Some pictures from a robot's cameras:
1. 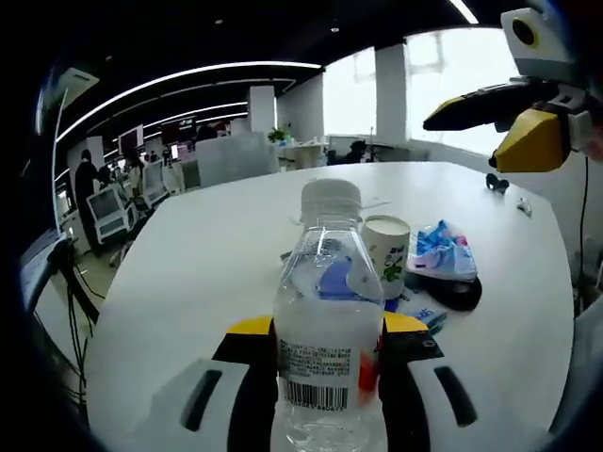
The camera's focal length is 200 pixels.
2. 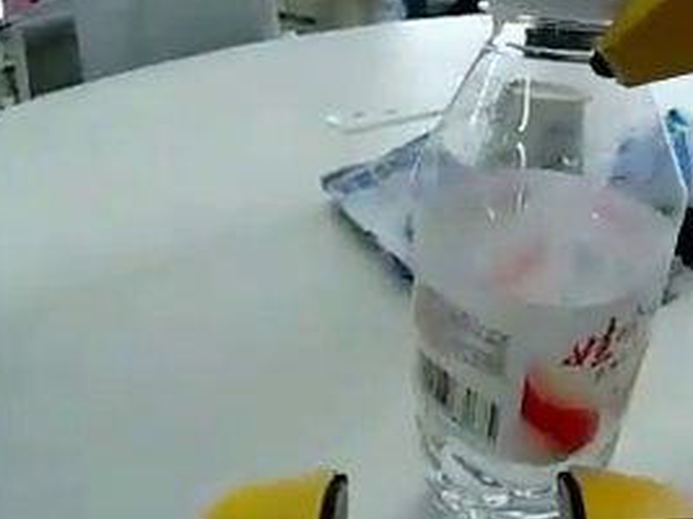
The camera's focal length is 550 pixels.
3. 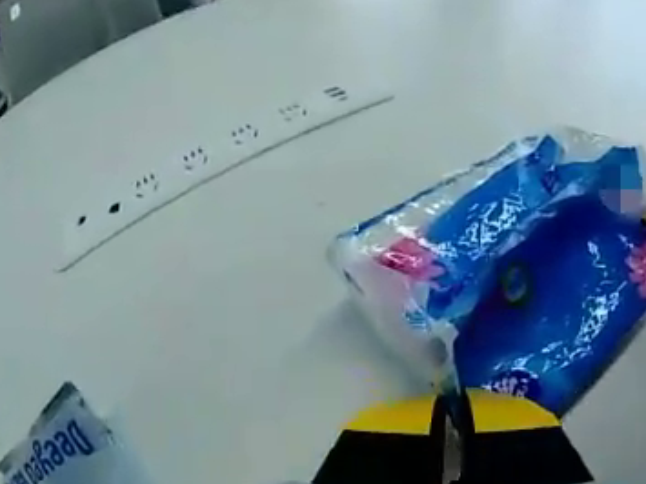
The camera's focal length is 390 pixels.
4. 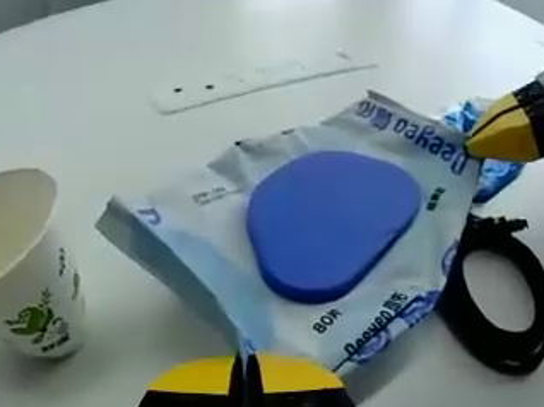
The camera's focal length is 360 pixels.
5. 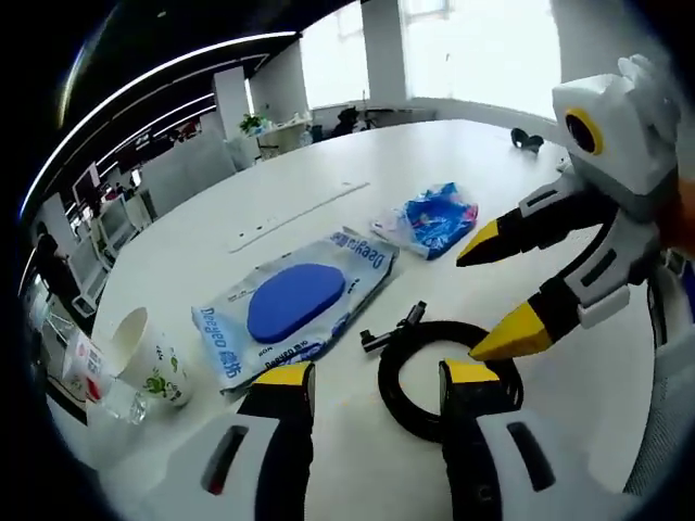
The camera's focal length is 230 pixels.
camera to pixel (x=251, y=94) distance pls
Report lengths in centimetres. about 442.6 cm
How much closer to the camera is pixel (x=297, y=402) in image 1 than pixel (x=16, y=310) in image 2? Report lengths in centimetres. 23.6 cm
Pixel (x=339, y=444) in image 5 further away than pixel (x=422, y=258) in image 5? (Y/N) N
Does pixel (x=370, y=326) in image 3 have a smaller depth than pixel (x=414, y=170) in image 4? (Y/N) Y
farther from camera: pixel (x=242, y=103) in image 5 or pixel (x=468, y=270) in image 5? pixel (x=242, y=103) in image 5
